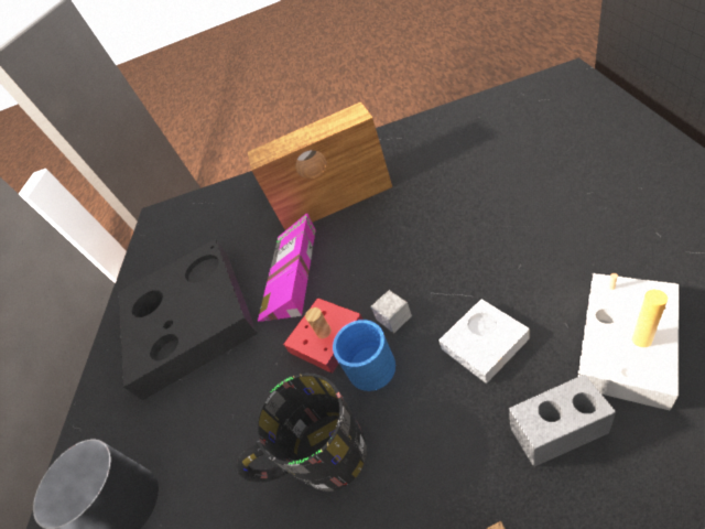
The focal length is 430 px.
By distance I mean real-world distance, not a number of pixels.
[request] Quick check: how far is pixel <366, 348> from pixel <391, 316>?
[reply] 0.044 m.
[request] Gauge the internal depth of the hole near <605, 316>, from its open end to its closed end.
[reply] 0.019 m.
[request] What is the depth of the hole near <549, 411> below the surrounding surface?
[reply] 0.031 m.
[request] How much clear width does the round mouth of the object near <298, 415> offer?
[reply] 0.068 m.
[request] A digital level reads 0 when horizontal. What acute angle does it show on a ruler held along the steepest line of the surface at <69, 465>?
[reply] 88 deg.
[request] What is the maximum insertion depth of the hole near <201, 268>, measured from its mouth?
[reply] 0.008 m.
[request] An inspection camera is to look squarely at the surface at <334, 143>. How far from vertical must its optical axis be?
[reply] 90 deg.
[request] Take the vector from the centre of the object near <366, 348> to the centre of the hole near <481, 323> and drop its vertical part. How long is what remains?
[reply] 0.116 m.
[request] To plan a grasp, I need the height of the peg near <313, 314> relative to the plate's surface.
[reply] 0.033 m.
